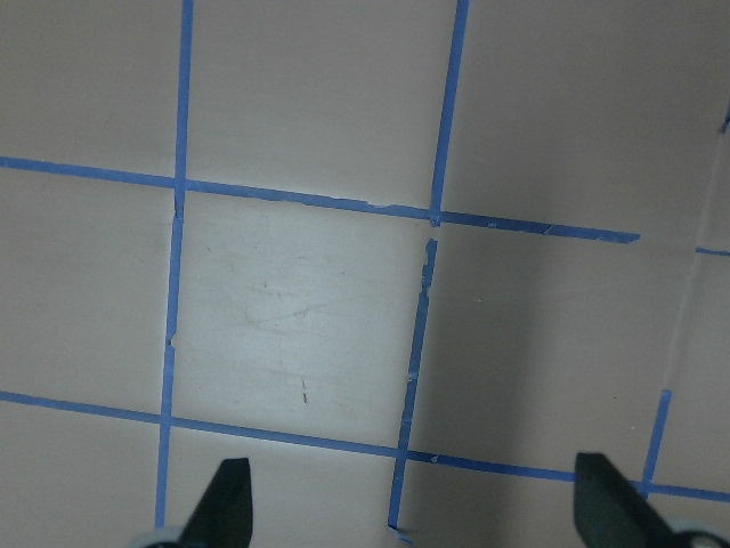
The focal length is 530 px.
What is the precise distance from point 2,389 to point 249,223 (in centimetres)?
31.6

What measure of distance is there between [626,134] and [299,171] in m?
0.294

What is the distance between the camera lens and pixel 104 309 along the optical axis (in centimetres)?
52.2

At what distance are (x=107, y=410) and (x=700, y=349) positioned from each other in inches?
22.96

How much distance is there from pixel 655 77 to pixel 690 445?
34.7cm

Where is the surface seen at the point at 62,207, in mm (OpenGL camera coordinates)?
(-293, 66, -506)

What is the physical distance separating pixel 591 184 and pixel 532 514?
1.079ft

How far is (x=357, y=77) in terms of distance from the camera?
0.471 meters

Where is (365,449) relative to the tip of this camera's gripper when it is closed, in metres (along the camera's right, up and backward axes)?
(-0.015, -0.116, -0.370)

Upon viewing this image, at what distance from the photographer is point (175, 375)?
1.736 ft

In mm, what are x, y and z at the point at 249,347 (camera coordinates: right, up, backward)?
(-117, -70, -520)

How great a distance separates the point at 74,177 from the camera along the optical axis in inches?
19.72

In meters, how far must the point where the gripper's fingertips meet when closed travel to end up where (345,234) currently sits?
0.350

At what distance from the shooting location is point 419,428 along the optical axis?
52.3 cm

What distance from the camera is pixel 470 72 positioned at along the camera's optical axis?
1.524 feet

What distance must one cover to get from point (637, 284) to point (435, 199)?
0.664 ft

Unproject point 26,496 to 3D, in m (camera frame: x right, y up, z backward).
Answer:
(-0.365, -0.235, -0.562)

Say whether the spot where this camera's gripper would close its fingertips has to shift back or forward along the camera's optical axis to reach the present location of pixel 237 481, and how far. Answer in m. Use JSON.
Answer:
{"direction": "back", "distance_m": 0.028}

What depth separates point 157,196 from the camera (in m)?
0.499

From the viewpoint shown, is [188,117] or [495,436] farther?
[495,436]

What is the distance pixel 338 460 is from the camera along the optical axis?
0.534 metres

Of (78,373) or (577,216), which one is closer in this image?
(577,216)

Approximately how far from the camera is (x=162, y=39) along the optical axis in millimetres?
475

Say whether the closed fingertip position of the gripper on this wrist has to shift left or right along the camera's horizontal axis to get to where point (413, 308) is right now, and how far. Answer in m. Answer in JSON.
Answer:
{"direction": "right", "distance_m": 0.031}
